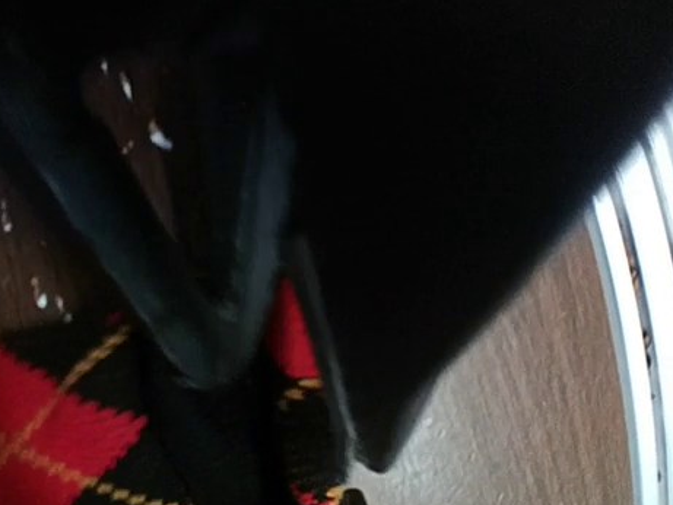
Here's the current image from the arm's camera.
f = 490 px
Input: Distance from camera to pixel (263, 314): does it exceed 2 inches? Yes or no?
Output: Yes
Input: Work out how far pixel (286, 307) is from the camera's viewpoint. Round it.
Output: Roughly 4 inches
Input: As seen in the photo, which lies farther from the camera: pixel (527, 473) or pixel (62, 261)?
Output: Pixel (527, 473)
